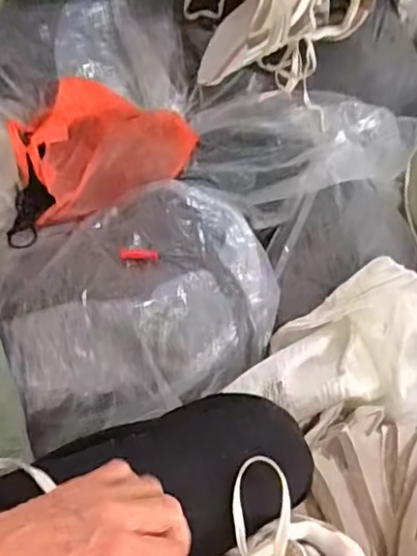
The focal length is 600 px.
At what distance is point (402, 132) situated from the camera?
106.1 centimetres

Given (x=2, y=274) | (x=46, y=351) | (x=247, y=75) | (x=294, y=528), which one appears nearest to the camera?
(x=294, y=528)

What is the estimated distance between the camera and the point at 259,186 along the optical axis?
3.141 feet

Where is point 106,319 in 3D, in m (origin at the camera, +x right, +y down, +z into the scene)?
(-0.120, 0.052, 0.697)

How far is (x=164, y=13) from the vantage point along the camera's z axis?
1.06 m

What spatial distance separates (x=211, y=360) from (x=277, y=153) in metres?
0.37

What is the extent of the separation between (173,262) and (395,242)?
0.36 m

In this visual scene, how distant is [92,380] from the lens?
0.68 metres

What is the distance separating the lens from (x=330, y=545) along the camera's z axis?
40.9 cm

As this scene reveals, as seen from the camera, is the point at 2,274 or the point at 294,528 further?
the point at 2,274

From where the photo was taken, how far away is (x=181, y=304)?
0.74m

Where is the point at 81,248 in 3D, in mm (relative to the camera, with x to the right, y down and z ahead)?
(-169, -33, 803)

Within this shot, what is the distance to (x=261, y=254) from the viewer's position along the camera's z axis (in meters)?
0.85

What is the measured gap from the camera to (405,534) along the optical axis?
42.9 centimetres

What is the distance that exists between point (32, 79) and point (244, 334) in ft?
1.63

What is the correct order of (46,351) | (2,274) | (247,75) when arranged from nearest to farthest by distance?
(46,351), (2,274), (247,75)

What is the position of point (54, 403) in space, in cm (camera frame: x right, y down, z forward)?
(-17.8, 14.7, 66.9)

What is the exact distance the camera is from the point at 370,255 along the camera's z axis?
882 millimetres

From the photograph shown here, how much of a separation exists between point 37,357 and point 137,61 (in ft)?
1.86

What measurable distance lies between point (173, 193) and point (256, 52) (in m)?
0.24

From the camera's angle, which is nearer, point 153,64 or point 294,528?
point 294,528

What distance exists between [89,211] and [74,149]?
0.335 ft
